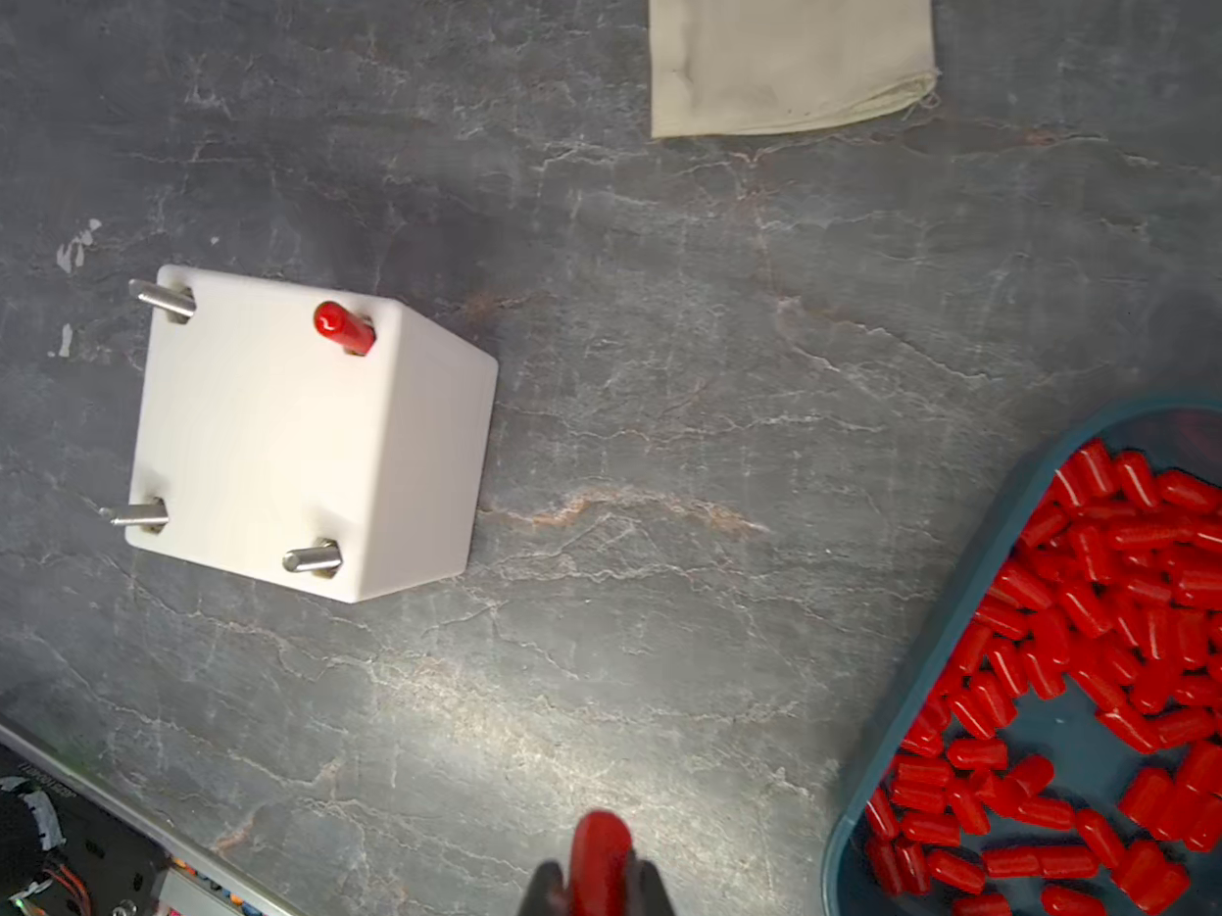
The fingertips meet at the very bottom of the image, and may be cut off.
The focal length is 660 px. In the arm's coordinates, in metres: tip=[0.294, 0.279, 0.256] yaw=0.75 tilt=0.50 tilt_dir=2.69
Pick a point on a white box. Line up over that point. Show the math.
White box: pixel (305, 442)
Spot straight below the gripper: (591, 907)
Error right in the picture ~ -0.138 m
Error up in the picture ~ 0.081 m
Picture right, in the arm's axes = (cos(yaw), sin(yaw)) = (cos(0.75), sin(0.75)) = (0.732, 0.682)
Picture up, in the arm's axes = (-sin(yaw), cos(yaw)) = (-0.682, 0.732)
Move = error right * picture right + error up * picture up = -0.138 * (0.732, 0.682) + 0.081 * (-0.682, 0.732) = (-0.156, -0.035) m
Target = tip + move = (0.294, 0.279) + (-0.156, -0.035) = (0.138, 0.244) m
Distance to move = sqrt((-0.156)**2 + (-0.035)**2) = 0.160 m
Already lined up (within 0.02 m)? 0.160 >= 0.02, so no
